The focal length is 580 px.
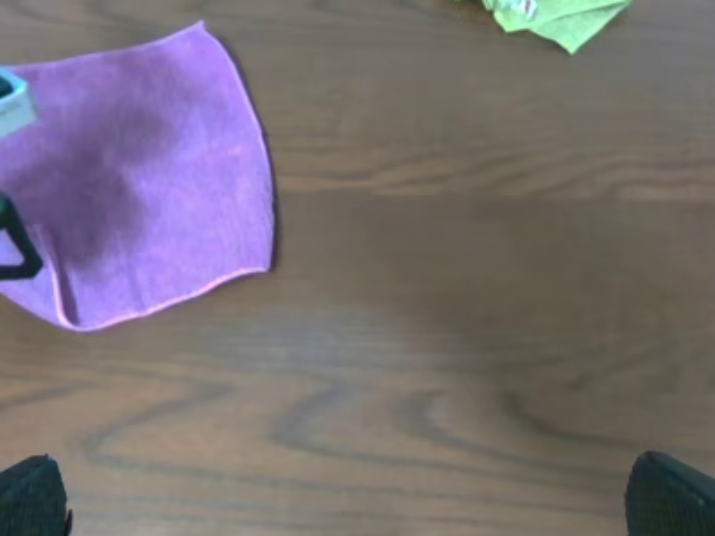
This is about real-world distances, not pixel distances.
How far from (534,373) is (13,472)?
41.8 centimetres

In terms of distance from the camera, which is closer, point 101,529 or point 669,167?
point 101,529

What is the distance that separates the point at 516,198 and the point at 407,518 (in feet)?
0.963

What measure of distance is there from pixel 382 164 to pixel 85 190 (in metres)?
0.266

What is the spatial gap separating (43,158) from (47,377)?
0.210m

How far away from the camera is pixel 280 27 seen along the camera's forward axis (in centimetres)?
62.0

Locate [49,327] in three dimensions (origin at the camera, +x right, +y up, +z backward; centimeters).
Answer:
(-24.1, -4.6, -44.2)

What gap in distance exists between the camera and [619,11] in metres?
0.663

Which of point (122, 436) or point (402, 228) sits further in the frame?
point (402, 228)

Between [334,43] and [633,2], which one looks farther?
[633,2]

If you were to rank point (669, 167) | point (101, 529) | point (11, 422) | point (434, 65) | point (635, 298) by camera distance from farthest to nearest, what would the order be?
point (434, 65)
point (669, 167)
point (635, 298)
point (11, 422)
point (101, 529)

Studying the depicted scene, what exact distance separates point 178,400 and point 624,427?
0.333 meters

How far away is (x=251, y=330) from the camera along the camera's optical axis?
45.3cm

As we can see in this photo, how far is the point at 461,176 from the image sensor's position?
0.540m

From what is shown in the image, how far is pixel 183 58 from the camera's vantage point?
1.916ft

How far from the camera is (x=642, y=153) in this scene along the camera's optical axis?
56.7cm

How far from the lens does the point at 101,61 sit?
0.577 m

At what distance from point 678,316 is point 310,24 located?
45.6 centimetres

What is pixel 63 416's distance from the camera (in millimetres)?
411

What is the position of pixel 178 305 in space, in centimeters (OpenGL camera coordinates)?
(-14.3, -3.0, -45.9)

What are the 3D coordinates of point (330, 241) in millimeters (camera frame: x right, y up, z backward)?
(-23, 23, -497)

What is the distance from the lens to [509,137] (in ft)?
1.858

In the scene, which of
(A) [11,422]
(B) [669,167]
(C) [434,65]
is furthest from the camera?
(C) [434,65]
